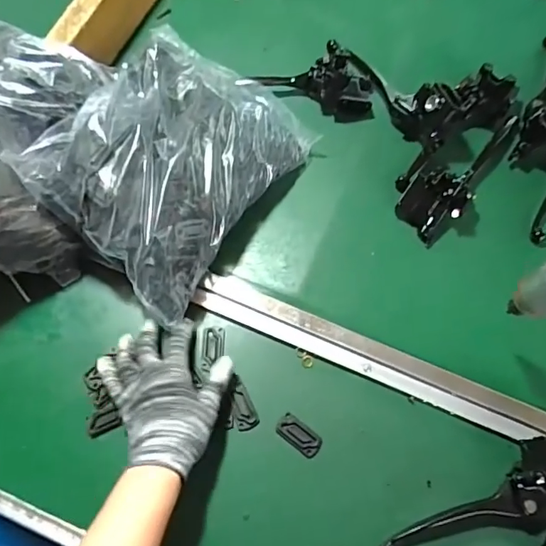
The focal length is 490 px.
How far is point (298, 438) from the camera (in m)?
0.504
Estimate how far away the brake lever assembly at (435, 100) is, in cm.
63.4
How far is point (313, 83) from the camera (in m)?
0.608
